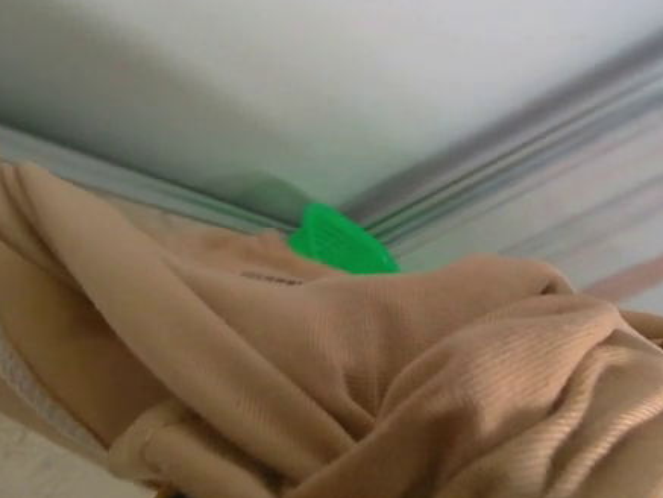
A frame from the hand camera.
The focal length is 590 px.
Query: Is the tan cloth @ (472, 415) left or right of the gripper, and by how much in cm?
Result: right: 0.8 centimeters
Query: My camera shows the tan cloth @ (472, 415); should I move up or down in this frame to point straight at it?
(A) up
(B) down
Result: A
